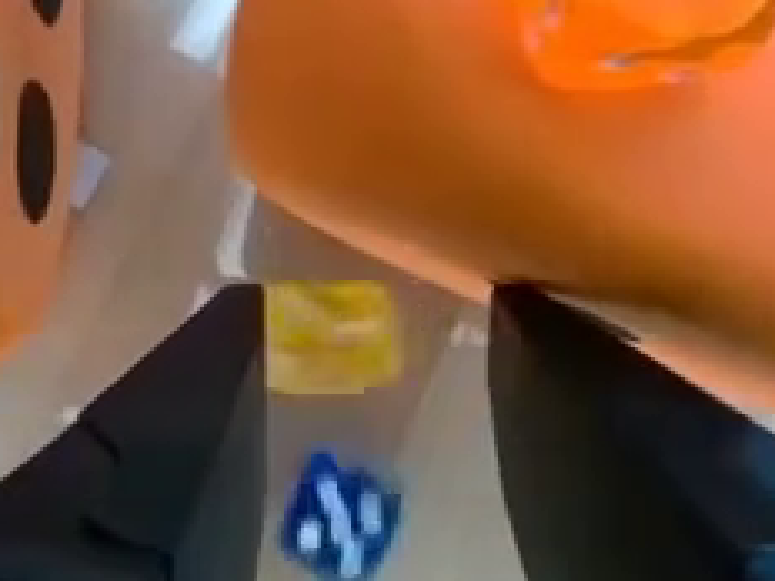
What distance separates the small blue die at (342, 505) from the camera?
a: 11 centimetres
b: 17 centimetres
b
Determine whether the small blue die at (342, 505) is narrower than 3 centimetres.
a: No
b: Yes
b
